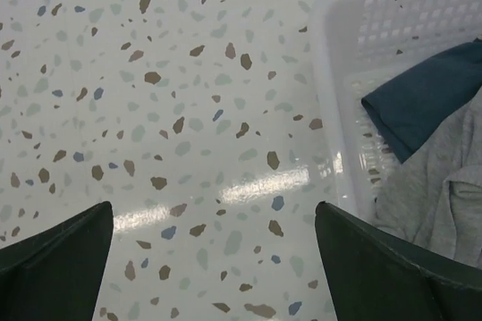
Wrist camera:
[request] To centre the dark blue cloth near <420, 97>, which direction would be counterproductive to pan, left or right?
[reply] Left.
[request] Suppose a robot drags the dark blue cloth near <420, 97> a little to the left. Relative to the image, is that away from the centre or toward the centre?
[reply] Toward the centre.
